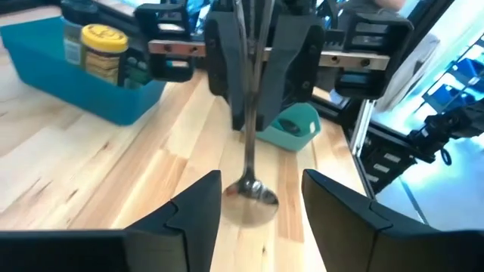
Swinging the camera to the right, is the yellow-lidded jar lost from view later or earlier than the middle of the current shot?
Earlier
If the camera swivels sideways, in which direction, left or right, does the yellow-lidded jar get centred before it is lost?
Left
